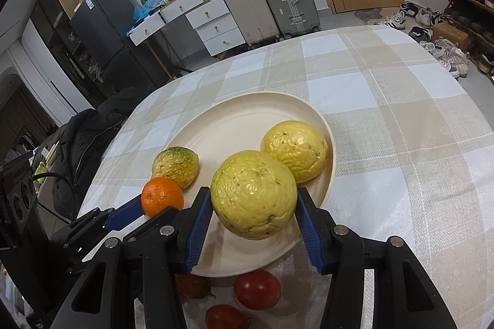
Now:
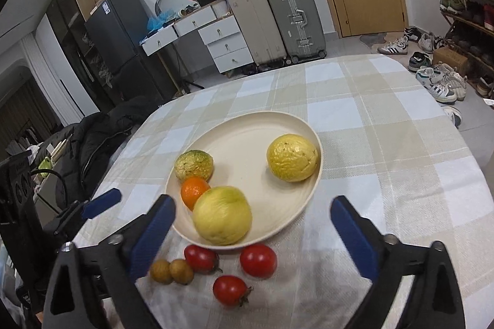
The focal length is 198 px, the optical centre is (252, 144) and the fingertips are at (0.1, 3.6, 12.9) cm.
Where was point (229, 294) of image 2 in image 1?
[224, 328]
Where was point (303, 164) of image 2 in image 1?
[311, 161]
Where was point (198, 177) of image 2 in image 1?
[177, 181]
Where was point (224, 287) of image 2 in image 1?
[217, 322]
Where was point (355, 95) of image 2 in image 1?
[363, 69]
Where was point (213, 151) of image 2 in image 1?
[199, 145]
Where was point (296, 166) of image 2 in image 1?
[300, 164]
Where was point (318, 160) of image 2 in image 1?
[329, 153]
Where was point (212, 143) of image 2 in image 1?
[197, 136]
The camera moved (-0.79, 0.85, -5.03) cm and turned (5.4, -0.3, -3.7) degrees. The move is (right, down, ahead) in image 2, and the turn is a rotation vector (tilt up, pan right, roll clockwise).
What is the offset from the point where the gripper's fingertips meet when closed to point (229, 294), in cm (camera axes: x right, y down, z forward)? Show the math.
Match in image 1: (224, 328)
Lens distortion: too large to triangulate
Depth by eye ≈ 12.6 cm
Right of the camera ≈ -1.9 cm
Down from the camera ≈ 12.3 cm
From the fingertips = (right, down, depth) - fingertips = (-1.9, 12.3, 12.6) - (0.1, 3.6, 12.9) = (-2.0, 8.7, -0.3) cm
If I closed now, would that point be between the fingertips? no
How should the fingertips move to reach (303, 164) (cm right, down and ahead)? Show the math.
Match in image 1: (311, 161)
Lens distortion: small
Corrected for the turn = (311, 161) rotated by (-5.4, 0.3, 3.7) degrees = (311, 184)
Disparity in y = 184 - 164 = 20 px
Pixels from centre = 184 - 144 = 40 px
Depth = (focal length · move down - pixels from centre · move ahead) / disparity = (198 · 0.85 - 40 · (-5.03)) / 20 = (168.3 - (-201.2)) / 20 = 369.5 / 20 = 18.5 cm
Right of the camera ≈ 4.9 cm
Down from the camera ≈ 1.9 cm
From the fingertips = (right, down, depth) - fingertips = (4.9, 1.9, 18.5) - (0.1, 3.6, 12.9) = (4.8, -1.7, 5.6) cm
If I closed now, would that point be between the fingertips? no
